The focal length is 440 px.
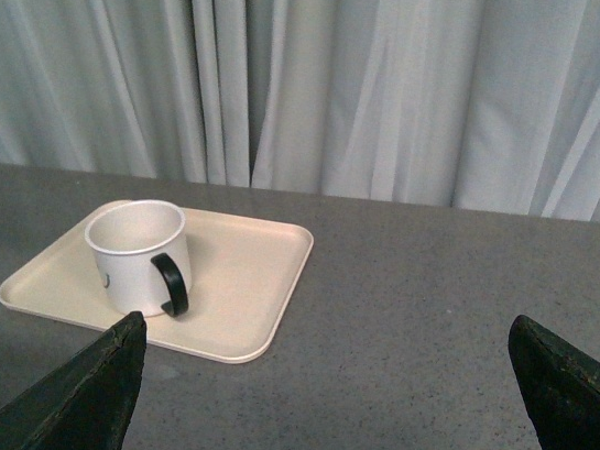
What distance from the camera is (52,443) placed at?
0.214ft

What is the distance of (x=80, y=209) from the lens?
63.2cm

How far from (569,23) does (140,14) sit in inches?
20.19

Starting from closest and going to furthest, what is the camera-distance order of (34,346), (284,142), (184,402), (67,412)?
(67,412) < (184,402) < (34,346) < (284,142)

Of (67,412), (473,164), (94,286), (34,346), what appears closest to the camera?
(67,412)

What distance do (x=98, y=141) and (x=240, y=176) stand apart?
0.824 feet

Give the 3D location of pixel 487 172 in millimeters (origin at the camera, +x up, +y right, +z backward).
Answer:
(68, 241, -568)

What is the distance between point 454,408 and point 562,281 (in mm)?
234

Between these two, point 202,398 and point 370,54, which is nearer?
point 202,398

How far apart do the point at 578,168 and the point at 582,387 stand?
1.828 feet

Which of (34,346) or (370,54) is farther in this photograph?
(370,54)

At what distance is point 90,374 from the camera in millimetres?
75

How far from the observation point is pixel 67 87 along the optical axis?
0.66 metres

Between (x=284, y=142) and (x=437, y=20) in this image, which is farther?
(x=284, y=142)

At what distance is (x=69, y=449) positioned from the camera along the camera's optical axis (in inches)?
2.75

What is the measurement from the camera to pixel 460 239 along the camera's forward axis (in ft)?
1.85

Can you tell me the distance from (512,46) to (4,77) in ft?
2.45

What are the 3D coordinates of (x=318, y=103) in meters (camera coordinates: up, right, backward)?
(0.163, 0.025, -0.590)

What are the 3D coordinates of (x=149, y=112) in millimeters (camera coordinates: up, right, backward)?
(172, -230, -665)

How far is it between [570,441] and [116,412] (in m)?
0.09

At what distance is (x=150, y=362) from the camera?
0.39 meters

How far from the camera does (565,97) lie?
494 mm

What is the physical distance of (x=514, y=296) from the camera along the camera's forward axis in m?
0.47
